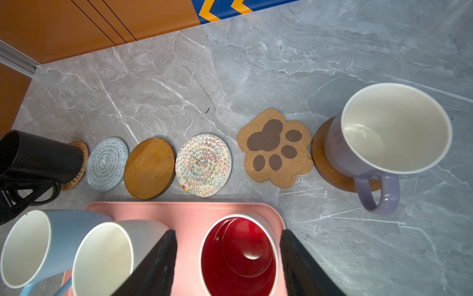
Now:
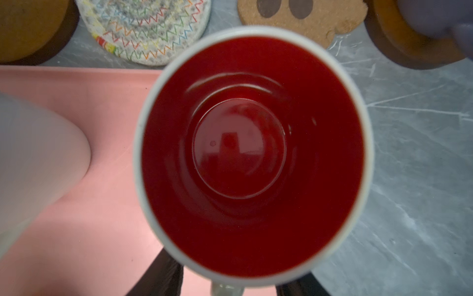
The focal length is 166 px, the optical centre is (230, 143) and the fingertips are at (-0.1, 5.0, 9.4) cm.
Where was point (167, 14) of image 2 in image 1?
[211, 173]
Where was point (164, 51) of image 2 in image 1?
[210, 190]
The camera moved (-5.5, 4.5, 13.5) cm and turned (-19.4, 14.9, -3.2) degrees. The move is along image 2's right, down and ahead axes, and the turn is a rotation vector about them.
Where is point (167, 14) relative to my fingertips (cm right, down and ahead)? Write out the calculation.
Match in image 1: (211, 173)
Lens distortion: small, but non-square pixels can throw off triangulation
Estimated depth ≈ 13.2 cm
Right of the camera ≈ -5.0 cm
Down from the camera ≈ -9.5 cm
From the fingertips = (right, down, depth) - fingertips = (-5.0, -9.5, 13.2) - (-0.1, 5.0, 9.4) = (-4.9, -14.5, 3.8) cm
Would the fingertips close on that exact spot? no
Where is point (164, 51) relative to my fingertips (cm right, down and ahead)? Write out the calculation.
Match in image 1: (210, 190)
Lens distortion: small, but non-square pixels can throw off triangulation
Estimated depth ≈ 13.2 cm
Right of the camera ≈ -5.3 cm
Down from the camera ≈ -6.8 cm
From the fingertips = (right, down, depth) - fingertips = (-5.3, -6.8, 13.2) - (-0.1, 5.0, 9.4) = (-5.2, -11.8, 3.8) cm
Would the fingertips close on that exact spot? no
